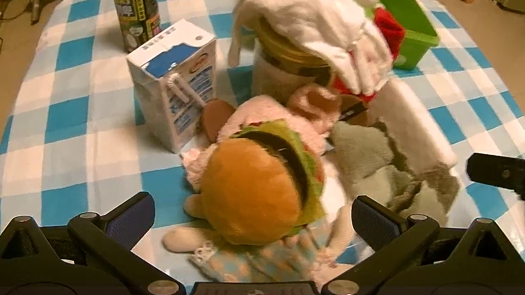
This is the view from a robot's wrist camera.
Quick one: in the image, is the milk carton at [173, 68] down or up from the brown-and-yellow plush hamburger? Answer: up
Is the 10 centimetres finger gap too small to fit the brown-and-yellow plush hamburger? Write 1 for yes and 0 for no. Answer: 0
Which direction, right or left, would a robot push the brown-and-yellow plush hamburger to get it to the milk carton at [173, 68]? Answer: left
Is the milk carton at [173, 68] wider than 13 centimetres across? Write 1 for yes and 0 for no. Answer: 0
